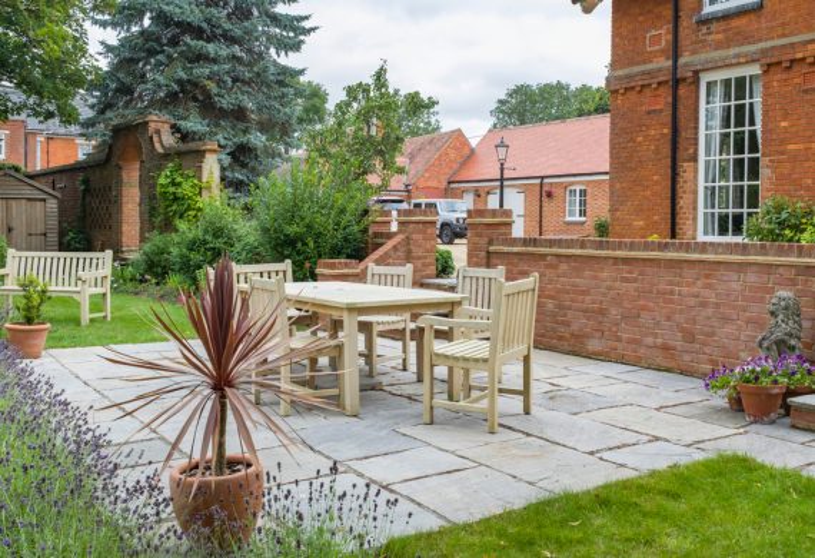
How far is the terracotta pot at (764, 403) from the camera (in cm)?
589.1
